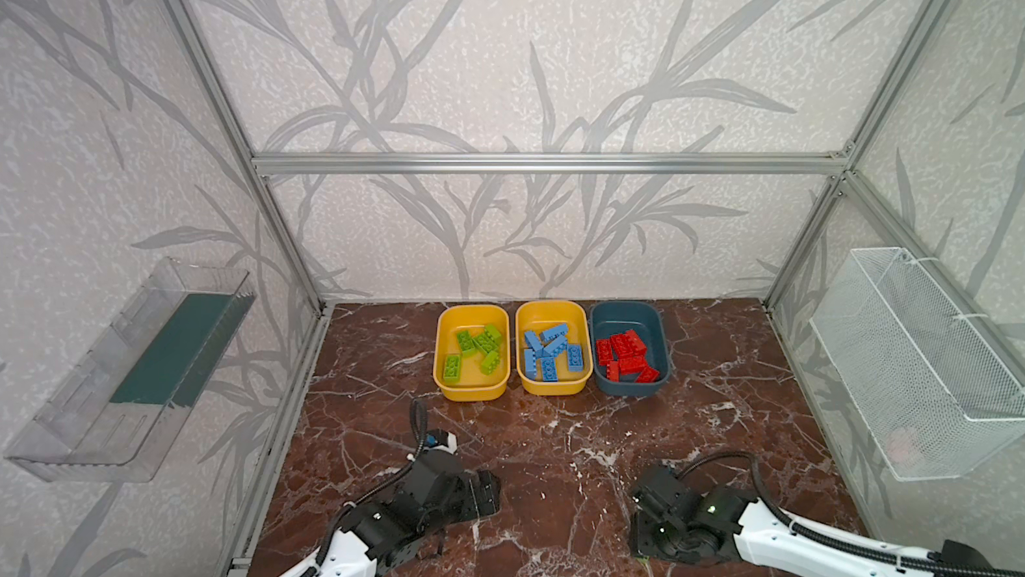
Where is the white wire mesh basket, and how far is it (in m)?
(924, 389), 0.658 m
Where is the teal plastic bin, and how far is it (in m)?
(652, 332), 1.137 m
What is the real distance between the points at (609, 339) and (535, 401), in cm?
23.1
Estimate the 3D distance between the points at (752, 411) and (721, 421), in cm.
7.9
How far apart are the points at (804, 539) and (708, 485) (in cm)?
42.7
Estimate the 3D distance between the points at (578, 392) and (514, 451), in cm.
19.6
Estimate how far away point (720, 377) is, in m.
1.084
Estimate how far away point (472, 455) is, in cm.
96.4
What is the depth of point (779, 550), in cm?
52.9
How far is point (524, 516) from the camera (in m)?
0.886
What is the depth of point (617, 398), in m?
1.050
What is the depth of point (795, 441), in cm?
98.3
